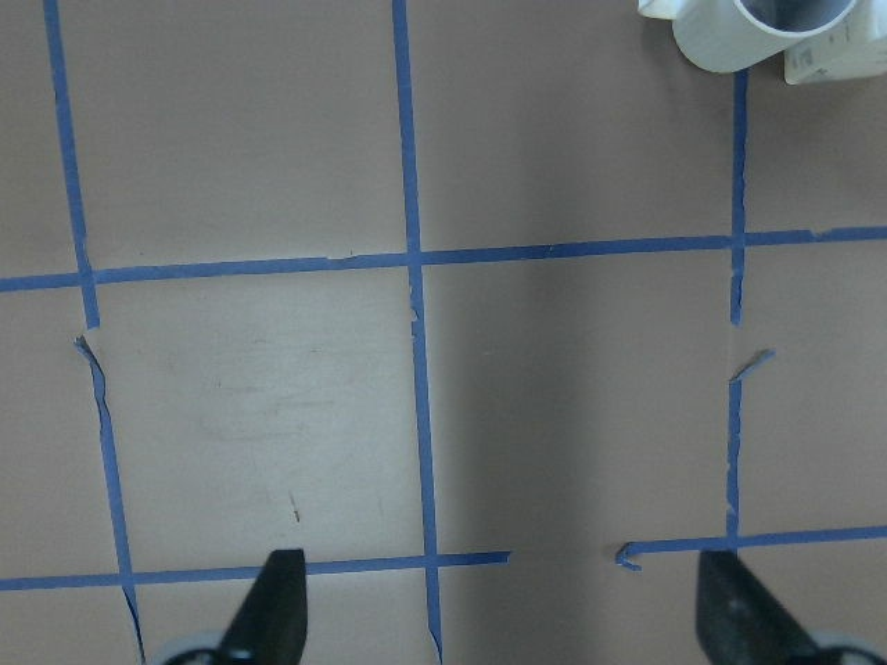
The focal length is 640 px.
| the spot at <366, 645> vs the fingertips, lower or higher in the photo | lower |
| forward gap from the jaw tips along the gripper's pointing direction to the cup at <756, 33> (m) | 0.236 |
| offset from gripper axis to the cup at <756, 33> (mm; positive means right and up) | 169, 210 |
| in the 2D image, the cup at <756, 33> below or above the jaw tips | above |
